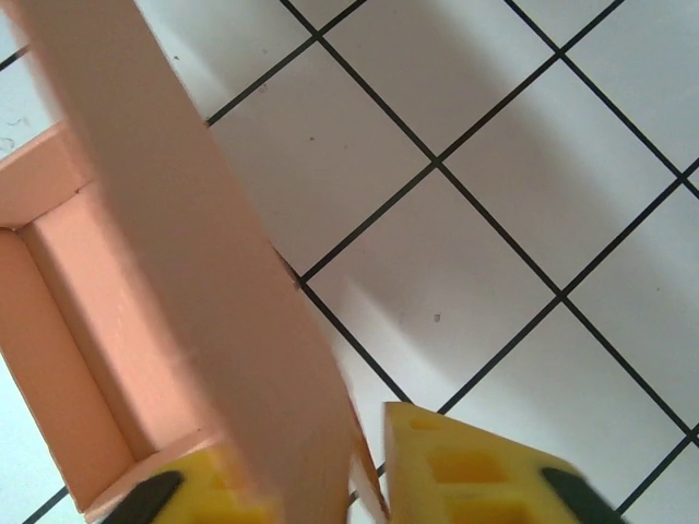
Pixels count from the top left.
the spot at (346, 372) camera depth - 22.5 cm
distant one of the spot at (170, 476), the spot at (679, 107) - The spot at (679, 107)
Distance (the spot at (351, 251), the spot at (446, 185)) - 6.4 cm
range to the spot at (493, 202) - 23.8 cm
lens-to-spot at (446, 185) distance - 23.8 cm
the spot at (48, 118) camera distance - 23.4 cm
